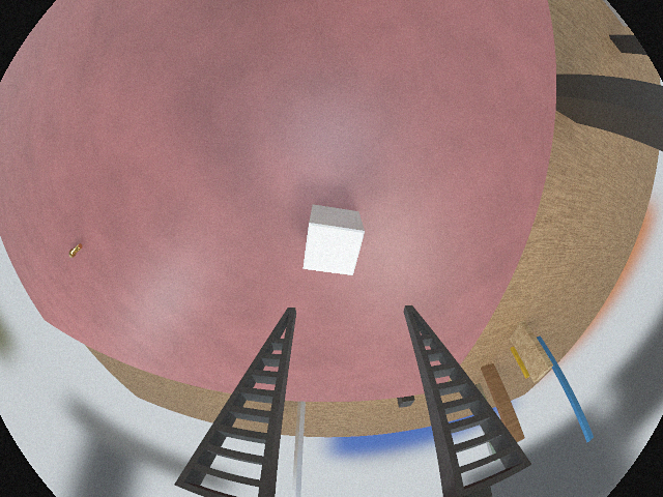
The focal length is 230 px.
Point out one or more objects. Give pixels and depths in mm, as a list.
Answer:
- block (333, 240): 149 mm

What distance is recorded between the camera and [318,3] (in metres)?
0.094

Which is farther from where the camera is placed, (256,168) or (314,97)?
(256,168)

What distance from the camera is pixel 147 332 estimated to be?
0.271m

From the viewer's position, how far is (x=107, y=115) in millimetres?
117

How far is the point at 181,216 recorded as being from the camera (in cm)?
17.5

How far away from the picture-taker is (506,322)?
5.202 feet

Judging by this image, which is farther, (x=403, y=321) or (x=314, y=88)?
(x=403, y=321)

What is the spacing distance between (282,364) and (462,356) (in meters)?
0.327

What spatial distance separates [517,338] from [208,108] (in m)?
2.577

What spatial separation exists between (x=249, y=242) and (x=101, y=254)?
0.762 ft

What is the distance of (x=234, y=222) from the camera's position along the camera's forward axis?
0.589ft

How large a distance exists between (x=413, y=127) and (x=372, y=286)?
0.144m

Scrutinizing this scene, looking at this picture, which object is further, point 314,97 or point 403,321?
point 403,321

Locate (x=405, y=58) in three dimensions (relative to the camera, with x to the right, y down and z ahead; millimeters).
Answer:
(51, -132, 116)

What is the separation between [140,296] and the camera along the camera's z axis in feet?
0.752

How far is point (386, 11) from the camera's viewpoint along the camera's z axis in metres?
0.096

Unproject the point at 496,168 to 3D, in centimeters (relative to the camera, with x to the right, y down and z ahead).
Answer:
(14.1, -6.9, 15.4)
